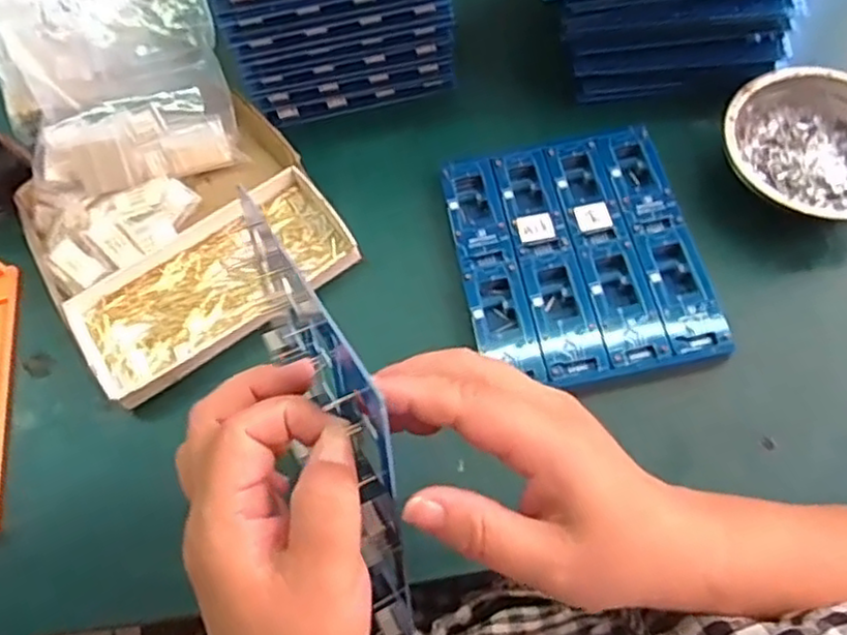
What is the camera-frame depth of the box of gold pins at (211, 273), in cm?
49.7
